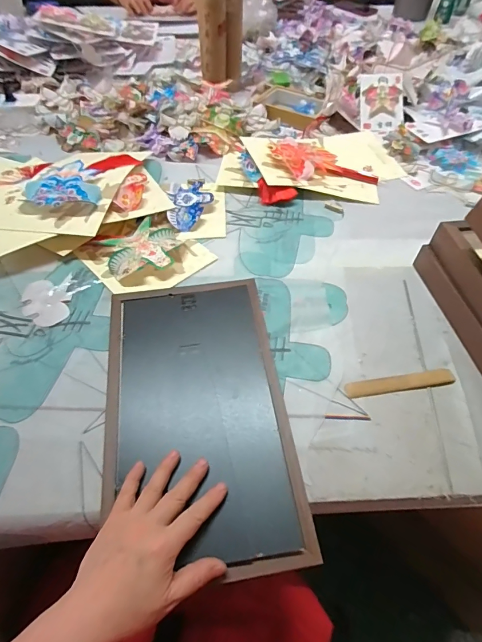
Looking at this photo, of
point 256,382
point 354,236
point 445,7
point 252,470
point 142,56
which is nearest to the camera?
point 252,470

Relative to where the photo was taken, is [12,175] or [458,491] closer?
[458,491]

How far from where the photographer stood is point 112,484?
14.91 inches

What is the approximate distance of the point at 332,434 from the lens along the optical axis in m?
0.454

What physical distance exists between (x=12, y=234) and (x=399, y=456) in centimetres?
66.0

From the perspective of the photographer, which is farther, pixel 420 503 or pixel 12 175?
pixel 12 175

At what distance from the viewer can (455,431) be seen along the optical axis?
1.492 feet

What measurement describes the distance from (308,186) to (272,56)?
2.144 ft

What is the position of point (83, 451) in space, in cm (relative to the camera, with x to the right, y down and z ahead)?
(-18.4, 15.3, 44.0)

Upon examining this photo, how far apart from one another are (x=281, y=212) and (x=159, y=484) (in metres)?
0.530

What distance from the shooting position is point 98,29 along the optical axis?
1.084m

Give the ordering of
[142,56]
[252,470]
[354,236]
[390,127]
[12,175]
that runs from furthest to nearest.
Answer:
[142,56], [390,127], [12,175], [354,236], [252,470]

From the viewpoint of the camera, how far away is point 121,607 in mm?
288

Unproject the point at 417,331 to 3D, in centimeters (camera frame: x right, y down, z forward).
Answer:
(25.6, 1.5, 54.7)

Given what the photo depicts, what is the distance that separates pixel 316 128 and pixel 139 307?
2.159 feet

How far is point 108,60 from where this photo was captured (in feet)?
3.404

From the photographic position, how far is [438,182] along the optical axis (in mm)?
791

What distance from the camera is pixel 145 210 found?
0.671m

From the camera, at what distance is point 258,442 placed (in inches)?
15.74

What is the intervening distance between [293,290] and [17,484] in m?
0.439

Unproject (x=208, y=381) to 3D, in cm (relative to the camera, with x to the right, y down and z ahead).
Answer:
(-3.9, 7.1, 44.0)

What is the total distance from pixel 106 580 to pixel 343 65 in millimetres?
1207

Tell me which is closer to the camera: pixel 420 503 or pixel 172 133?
pixel 420 503
